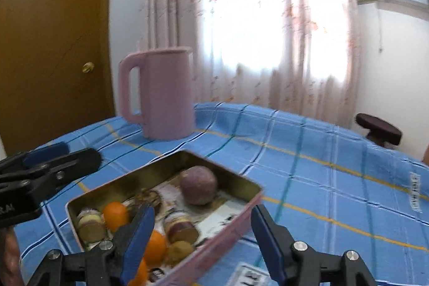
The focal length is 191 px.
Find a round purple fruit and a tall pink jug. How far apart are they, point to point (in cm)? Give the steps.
Round purple fruit: pixel (198, 185), depth: about 22.9 cm
Tall pink jug: pixel (157, 92), depth: about 39.6 cm
Difference across the image: about 20.2 cm
Depth difference = 39.6 - 22.9 = 16.7 cm
Straight-line distance = sqrt(difference across the image^2 + depth difference^2) = sqrt(20.2^2 + 16.7^2) = 26.2 cm
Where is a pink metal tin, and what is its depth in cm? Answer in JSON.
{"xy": [224, 236], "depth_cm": 16.7}
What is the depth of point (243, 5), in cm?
90.8
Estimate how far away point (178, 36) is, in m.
0.885
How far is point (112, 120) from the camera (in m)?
0.484
